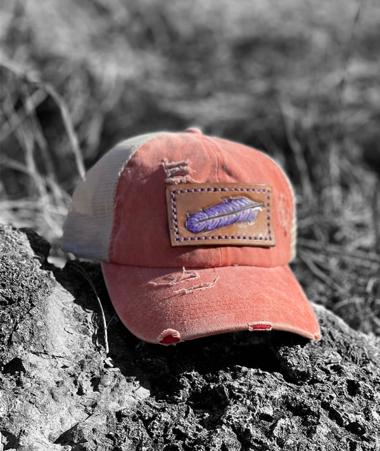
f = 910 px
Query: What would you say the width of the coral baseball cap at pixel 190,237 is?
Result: About 0.173 m
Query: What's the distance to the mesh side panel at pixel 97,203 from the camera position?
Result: About 0.748 m
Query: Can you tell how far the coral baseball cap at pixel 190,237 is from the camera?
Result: About 0.714 m
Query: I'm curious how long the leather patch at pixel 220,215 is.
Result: About 0.083 m
